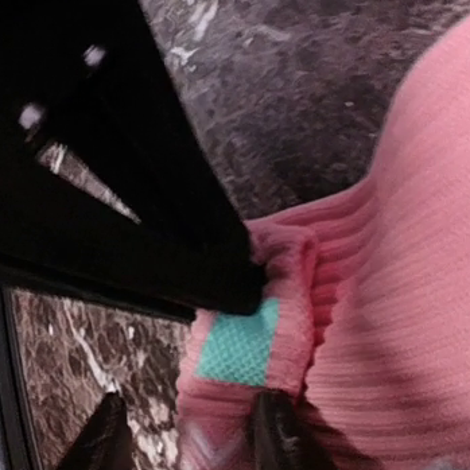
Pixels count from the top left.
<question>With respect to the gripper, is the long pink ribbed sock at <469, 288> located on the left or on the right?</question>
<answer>Right.</answer>
